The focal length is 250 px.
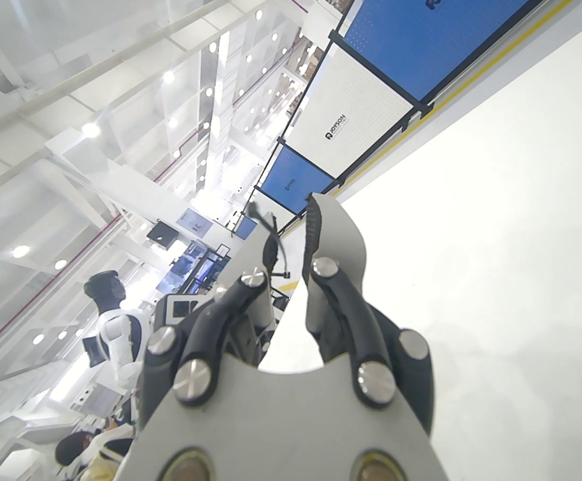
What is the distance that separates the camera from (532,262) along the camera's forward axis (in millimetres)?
186

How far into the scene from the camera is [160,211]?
200.93 inches

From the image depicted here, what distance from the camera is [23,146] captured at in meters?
4.307

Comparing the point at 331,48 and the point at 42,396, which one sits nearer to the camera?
the point at 331,48

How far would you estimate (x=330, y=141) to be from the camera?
268.7 centimetres

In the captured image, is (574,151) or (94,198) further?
(94,198)

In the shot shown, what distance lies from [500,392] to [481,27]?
7.793ft

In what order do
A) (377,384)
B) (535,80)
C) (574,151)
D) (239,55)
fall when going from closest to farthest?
(377,384) → (574,151) → (535,80) → (239,55)

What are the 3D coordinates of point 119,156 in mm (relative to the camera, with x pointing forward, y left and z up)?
(5833, 4314, 2181)

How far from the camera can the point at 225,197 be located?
24.232 feet

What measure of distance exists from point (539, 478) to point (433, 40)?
241.3 centimetres

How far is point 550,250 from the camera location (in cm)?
17.8

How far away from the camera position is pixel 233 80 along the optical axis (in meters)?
7.044

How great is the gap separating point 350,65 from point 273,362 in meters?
2.408

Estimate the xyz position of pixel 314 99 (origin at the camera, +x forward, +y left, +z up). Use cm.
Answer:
(235.2, -27.3, 150.2)

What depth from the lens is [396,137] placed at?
2303mm

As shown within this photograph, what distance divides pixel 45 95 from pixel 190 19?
12.275 ft
